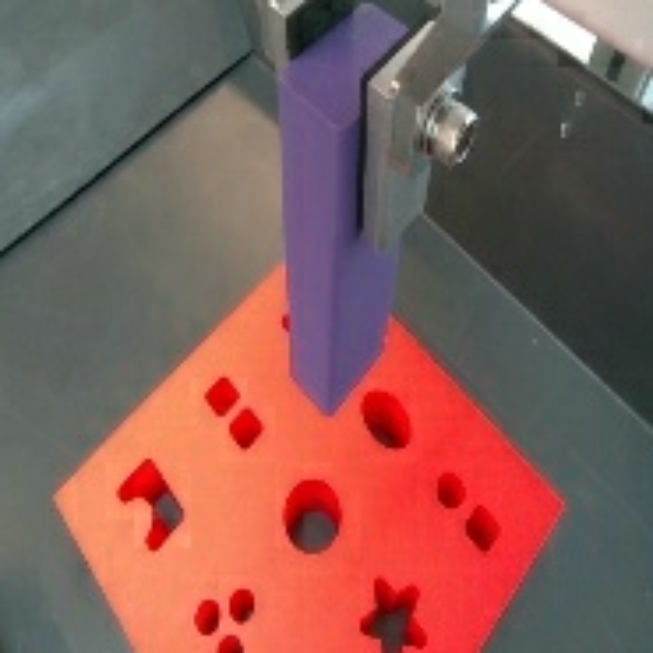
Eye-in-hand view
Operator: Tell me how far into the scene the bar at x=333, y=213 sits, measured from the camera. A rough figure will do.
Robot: 135 mm
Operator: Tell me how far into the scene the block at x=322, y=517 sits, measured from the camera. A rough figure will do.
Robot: 377 mm
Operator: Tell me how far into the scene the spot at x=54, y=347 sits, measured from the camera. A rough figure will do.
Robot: 443 mm
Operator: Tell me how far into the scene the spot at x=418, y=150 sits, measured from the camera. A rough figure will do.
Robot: 118 mm
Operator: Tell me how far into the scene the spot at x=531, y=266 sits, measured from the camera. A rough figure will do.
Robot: 442 mm
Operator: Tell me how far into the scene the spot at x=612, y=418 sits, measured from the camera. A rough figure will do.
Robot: 421 mm
